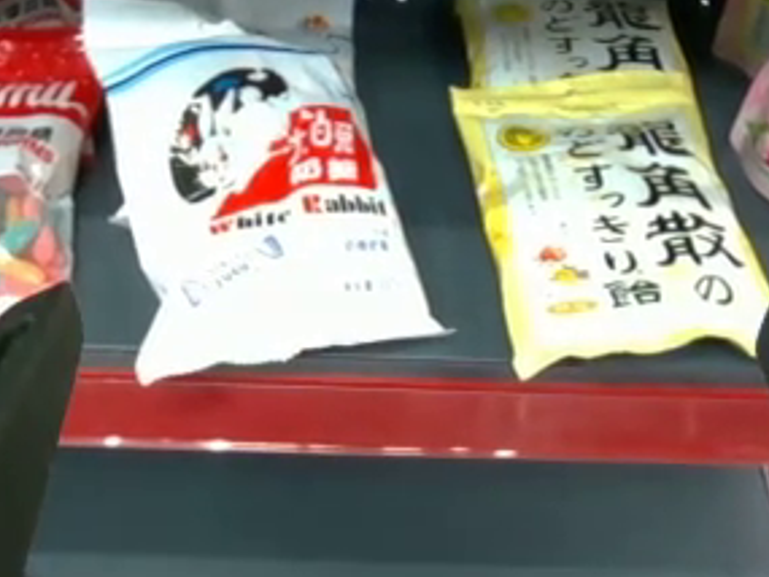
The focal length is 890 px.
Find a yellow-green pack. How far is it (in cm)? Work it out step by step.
Pixel: (616, 238)
Opposite edges: (487, 234), (728, 207)
Size in pixels = sqrt((728 - 487)^2 + (234 - 207)^2) = 243 px
Real size ≈ 10.1 cm
Depth = focal length * real size / size in pixels = 890 * 10.1 / 243 = 37.0 cm
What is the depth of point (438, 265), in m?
0.367
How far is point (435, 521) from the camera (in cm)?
63.1
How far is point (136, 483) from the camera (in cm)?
64.7
